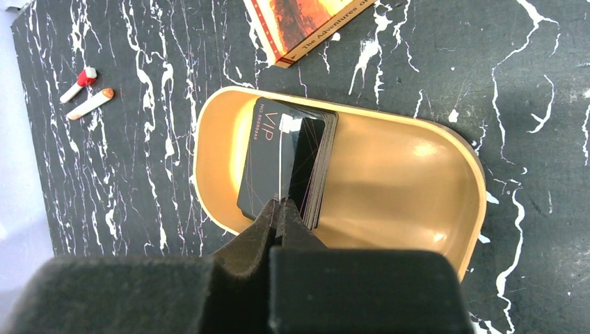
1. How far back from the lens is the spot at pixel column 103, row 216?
43.1 centimetres
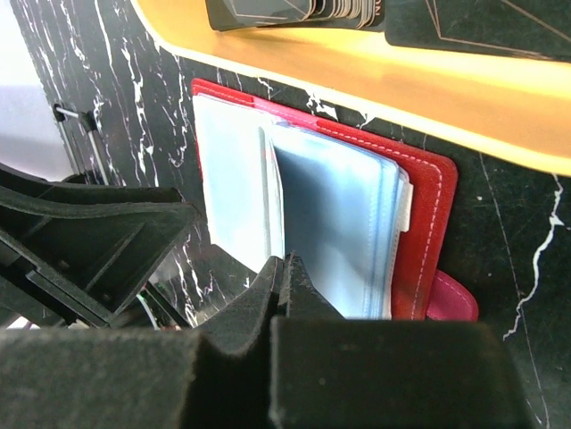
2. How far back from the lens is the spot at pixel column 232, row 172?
19.9 centimetres
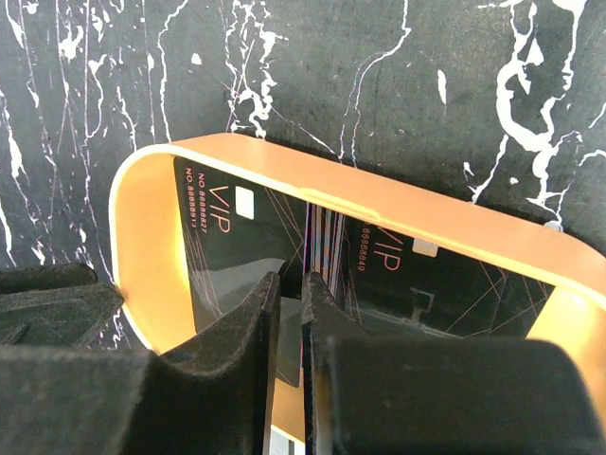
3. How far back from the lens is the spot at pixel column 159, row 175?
16.3 centimetres
